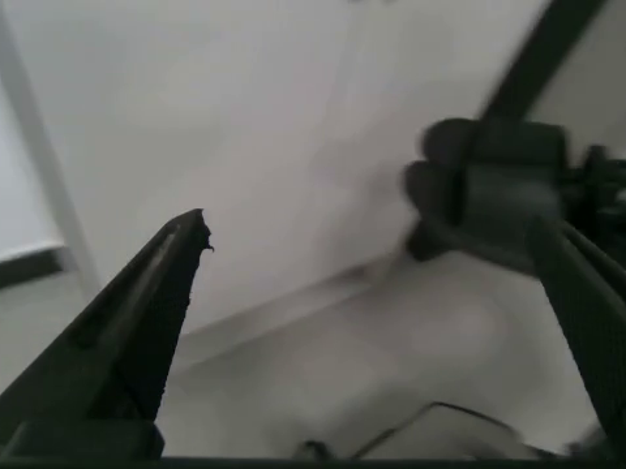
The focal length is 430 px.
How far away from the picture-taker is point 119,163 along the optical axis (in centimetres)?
25.2

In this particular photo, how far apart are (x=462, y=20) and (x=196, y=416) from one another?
601 mm

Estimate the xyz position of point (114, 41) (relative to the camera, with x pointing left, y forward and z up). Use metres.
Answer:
(0.093, 0.204, 0.090)

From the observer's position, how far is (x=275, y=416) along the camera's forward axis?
65.4cm

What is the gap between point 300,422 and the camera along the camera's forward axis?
2.161 ft

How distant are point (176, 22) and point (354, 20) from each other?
0.119 metres

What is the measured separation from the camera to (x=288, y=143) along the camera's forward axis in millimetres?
328

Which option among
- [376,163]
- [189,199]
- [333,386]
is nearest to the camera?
[189,199]

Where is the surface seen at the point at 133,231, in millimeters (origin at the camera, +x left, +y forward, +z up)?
(123, 297, 2)

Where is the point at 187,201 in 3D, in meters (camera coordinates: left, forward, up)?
(0.089, 0.307, 0.024)

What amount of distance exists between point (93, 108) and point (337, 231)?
295 millimetres

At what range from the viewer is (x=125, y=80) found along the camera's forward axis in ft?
0.721

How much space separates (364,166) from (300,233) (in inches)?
3.67

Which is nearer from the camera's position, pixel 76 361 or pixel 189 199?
pixel 76 361

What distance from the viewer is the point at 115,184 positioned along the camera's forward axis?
26.0cm

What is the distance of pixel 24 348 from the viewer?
62.1 cm

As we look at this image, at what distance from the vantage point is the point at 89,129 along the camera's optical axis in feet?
0.743

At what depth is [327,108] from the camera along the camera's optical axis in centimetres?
32.6

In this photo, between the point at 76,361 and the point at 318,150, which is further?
the point at 318,150

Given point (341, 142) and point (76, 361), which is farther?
point (341, 142)

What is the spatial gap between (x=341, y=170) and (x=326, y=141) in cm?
4.6

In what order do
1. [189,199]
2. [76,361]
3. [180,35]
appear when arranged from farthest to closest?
[189,199] → [180,35] → [76,361]

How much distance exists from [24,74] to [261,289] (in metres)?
0.325
